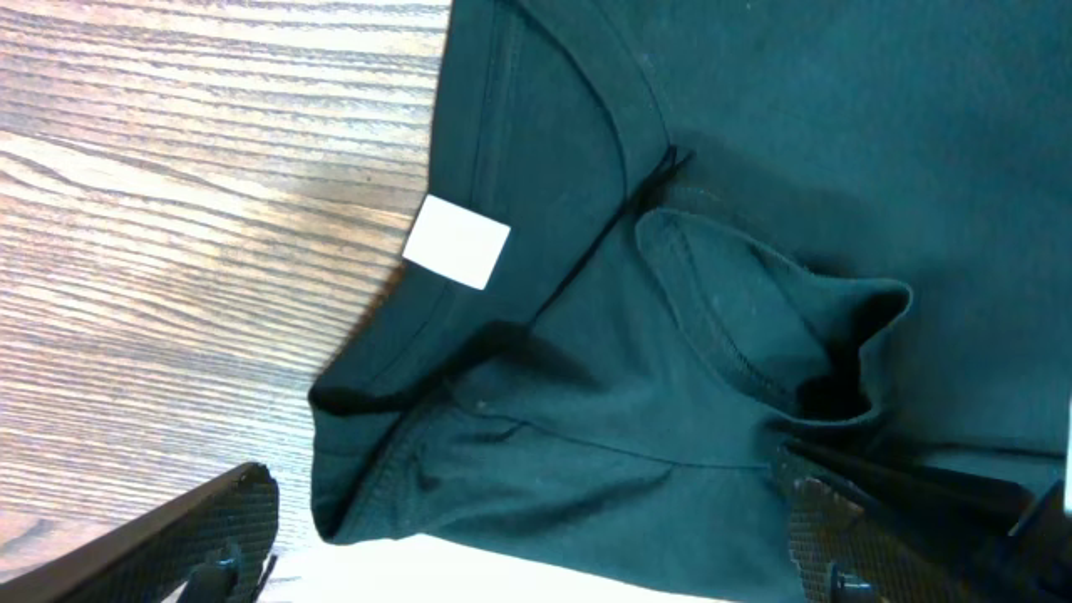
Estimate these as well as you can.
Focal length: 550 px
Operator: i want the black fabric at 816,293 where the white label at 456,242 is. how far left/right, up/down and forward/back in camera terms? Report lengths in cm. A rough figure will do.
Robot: left by 15, up by 2, back by 2
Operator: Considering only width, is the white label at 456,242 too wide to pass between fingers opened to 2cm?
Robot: Yes
